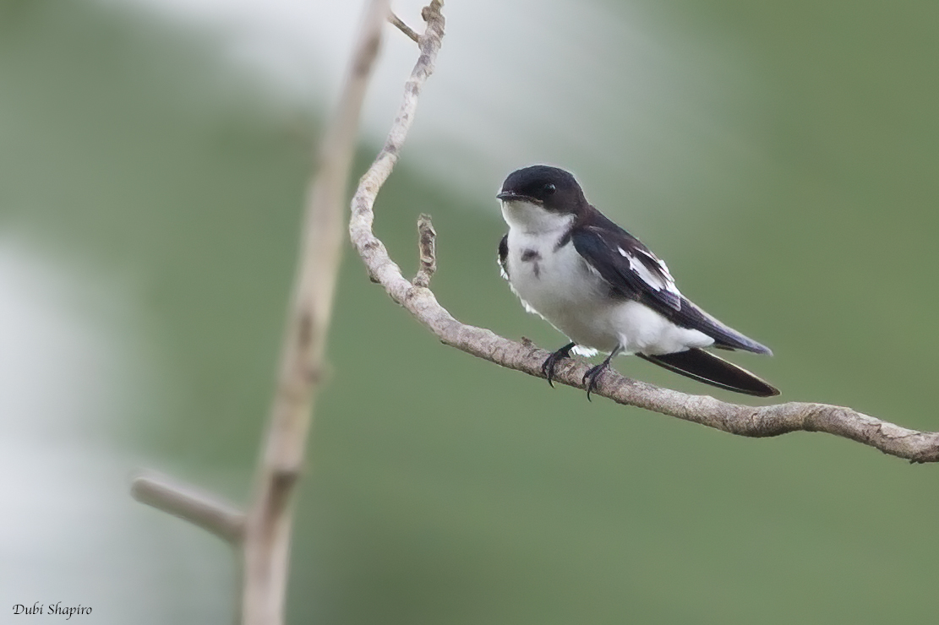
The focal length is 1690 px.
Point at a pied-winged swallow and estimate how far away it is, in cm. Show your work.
Location: (607, 286)
Endpoints: (497, 196), (767, 396)
Size in pixels = √((767 − 497)² + (396 − 196)²) = 336 px
True size ≈ 11.4 cm
Depth = focal length × true size ÷ size in pixels = 1690 × 11.4 ÷ 336 = 57.3 cm
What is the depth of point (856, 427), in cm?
35.8
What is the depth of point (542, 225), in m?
0.586
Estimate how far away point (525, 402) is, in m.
0.514
